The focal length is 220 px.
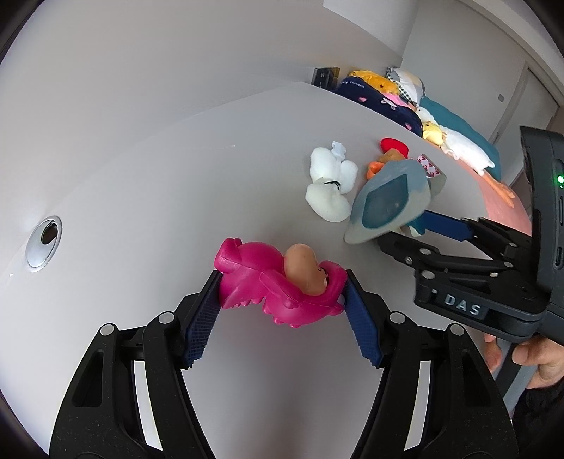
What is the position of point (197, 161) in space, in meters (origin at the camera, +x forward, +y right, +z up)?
(0.206, -0.090, 0.067)

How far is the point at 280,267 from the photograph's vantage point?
0.332 ft

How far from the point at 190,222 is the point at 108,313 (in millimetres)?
96

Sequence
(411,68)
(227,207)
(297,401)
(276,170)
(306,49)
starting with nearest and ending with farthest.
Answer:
(297,401), (227,207), (276,170), (306,49), (411,68)

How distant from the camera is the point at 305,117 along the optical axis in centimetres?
30.9

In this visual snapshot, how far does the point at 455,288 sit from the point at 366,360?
0.08 m

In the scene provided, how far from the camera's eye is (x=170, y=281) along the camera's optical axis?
12.9 centimetres

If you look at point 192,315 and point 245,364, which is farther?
point 245,364

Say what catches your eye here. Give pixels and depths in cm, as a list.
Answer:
- grey table (147, 170): 18.7 cm

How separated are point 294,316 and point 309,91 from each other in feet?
1.50

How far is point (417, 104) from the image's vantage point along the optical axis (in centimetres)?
133.2

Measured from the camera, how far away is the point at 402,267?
16.9 cm

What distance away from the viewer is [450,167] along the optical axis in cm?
33.3

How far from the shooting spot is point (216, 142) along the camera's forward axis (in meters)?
0.23

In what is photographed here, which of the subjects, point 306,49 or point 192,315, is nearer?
point 192,315

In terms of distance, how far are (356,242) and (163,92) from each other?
269 mm

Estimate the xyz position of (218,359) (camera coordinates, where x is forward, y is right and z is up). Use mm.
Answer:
(106, -38, -78)

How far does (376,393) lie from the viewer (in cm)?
10.3
